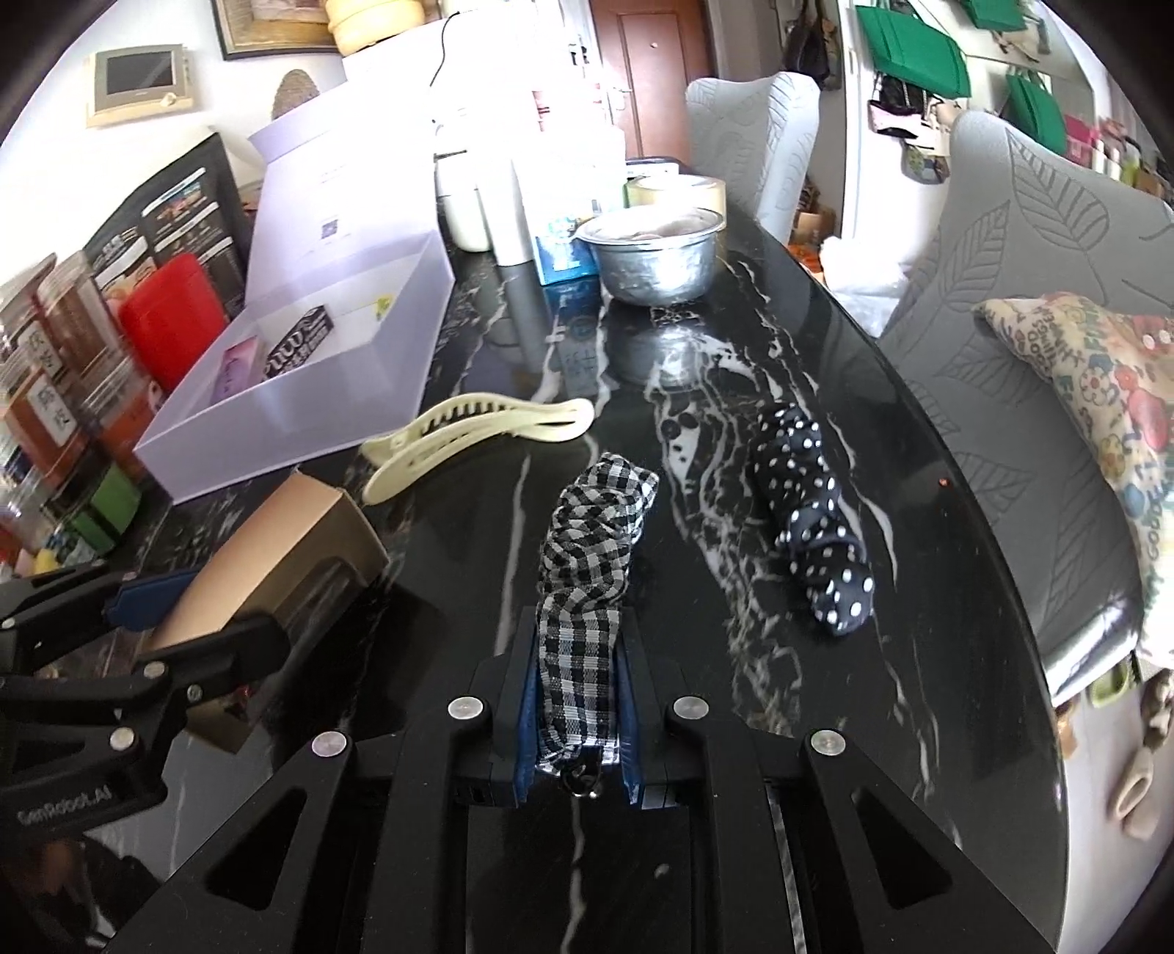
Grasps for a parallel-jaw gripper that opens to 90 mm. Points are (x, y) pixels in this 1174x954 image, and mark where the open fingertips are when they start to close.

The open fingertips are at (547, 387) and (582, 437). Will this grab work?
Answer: No

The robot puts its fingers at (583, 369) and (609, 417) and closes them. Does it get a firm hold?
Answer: No

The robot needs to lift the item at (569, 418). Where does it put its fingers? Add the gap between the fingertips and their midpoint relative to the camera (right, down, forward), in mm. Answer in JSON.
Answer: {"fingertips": [[485, 478], [529, 392]], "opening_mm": 61, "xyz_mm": [-33, -34, 212]}

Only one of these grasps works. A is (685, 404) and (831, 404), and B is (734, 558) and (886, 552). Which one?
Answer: B

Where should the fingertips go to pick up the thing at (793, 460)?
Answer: [[738, 528], [856, 509]]

